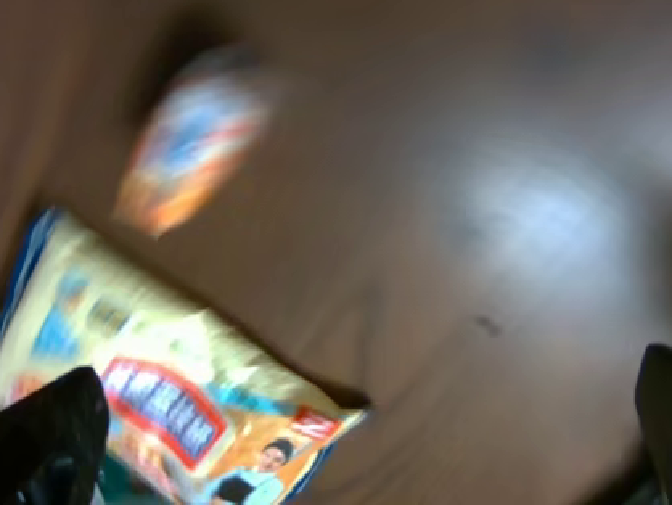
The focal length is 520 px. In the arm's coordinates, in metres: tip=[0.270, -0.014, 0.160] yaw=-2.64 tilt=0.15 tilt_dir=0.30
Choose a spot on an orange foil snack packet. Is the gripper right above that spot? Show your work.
Orange foil snack packet: at (225, 426)
Where the gripper would land: (413, 146)
Gap right in the picture ≈ -0.102 m
Gap up in the picture ≈ -0.165 m
Picture right, in the arm's axes = (cos(yaw), sin(yaw)) = (cos(-2.64), sin(-2.64)) = (-0.877, -0.481)
Picture up, in the arm's axes = (-sin(yaw), cos(yaw)) = (0.481, -0.877)
Move = gap right · picture right + gap up · picture up = -0.102 · (-0.877, -0.481) + (-0.165) · (0.481, -0.877) = (0.010, 0.194) m
New position = tip + move = (0.270, -0.014) + (0.010, 0.194) = (0.280, 0.180) m
Length of the move = √(0.010² + 0.194²) = 0.194 m
Lined up (within 0.02 m)? 0.194 ≥ 0.02, so no
